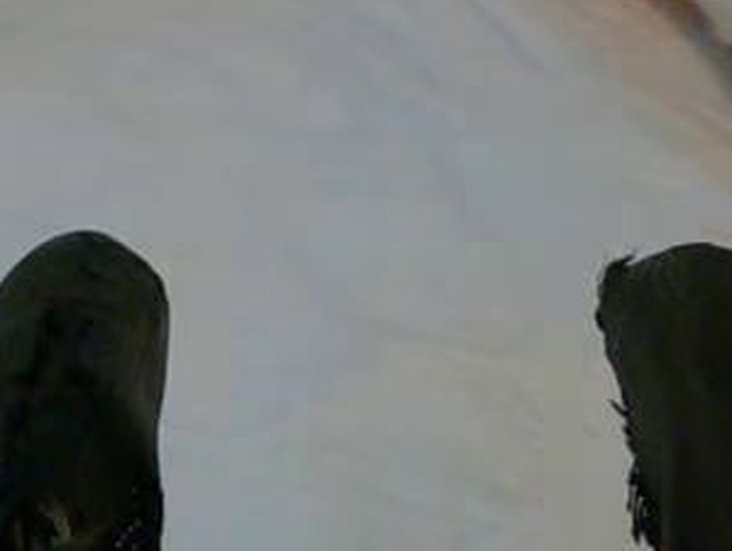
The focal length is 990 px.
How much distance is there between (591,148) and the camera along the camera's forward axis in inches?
14.80

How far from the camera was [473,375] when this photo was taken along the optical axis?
1.007 feet

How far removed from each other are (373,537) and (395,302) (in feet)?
0.266

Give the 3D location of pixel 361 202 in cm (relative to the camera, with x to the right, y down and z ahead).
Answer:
(-0.2, -2.7, 36.1)

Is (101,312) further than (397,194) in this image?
No

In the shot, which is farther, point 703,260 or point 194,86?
point 194,86

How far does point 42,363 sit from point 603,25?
1.298ft

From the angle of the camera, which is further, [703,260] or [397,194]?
[397,194]

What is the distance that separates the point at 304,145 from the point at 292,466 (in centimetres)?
14.2

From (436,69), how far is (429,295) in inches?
5.07

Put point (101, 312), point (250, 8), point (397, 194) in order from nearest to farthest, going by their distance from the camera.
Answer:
point (101, 312)
point (397, 194)
point (250, 8)

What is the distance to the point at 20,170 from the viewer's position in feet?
1.260

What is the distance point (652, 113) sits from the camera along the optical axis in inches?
15.20

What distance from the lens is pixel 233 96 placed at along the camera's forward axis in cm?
41.1

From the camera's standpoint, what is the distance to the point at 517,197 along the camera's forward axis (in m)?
0.359

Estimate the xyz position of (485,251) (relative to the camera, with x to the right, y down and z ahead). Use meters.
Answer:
(0.040, -0.009, 0.341)

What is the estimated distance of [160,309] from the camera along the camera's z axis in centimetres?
10.0

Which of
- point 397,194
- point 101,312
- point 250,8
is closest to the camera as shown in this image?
point 101,312

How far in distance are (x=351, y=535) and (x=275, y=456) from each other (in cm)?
3.2

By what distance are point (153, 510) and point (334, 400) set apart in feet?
0.727

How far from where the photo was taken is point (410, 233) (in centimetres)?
34.9

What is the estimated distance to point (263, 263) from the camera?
13.52 inches

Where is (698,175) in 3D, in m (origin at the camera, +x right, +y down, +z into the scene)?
(0.118, -0.036, 0.359)
